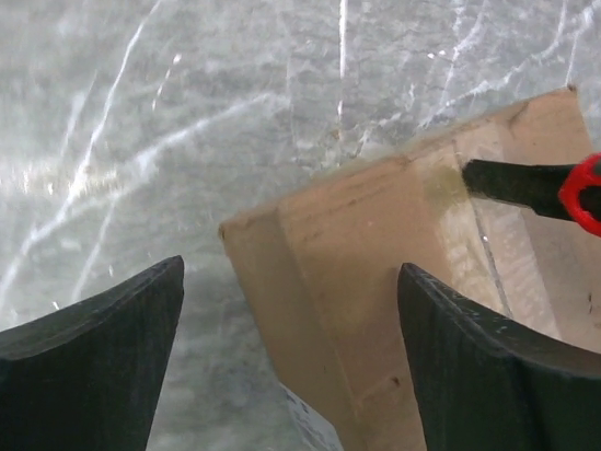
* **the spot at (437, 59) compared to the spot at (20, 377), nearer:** The spot at (20, 377)
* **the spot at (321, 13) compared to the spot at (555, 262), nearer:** The spot at (555, 262)
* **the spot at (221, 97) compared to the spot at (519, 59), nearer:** The spot at (221, 97)
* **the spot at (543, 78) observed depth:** 34 centimetres
